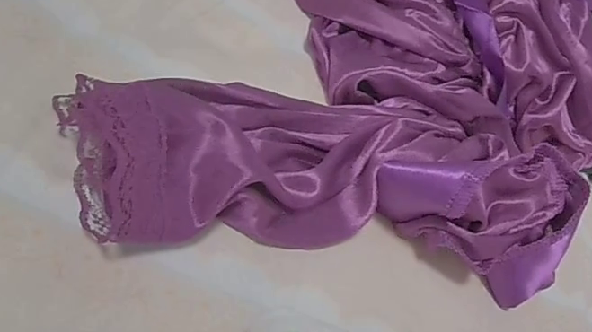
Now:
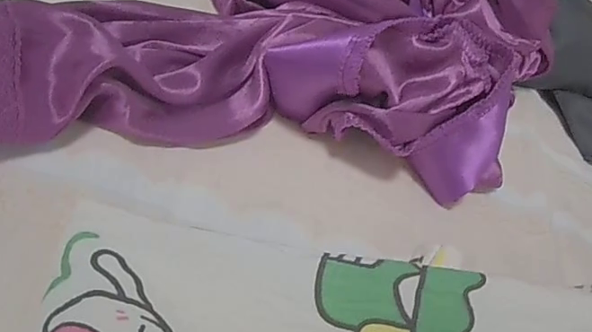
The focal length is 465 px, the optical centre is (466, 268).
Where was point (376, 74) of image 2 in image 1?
[478, 205]
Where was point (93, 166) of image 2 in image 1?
[225, 268]
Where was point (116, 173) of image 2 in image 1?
[245, 276]
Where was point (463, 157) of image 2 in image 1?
[530, 274]
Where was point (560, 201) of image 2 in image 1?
out of view
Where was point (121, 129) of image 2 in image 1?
[247, 230]
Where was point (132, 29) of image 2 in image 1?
[252, 114]
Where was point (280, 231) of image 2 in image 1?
out of view
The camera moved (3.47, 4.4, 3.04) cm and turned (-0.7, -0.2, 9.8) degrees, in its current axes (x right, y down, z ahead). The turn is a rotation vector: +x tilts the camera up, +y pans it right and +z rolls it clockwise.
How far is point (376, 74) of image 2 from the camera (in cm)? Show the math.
Same point in image 1: (478, 205)
Lens distortion: too large to triangulate
Depth by eye ≈ 16.7 cm
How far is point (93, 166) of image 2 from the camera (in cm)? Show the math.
Same point in image 1: (225, 268)
Lens distortion: too large to triangulate
Depth by eye ≈ 12.0 cm
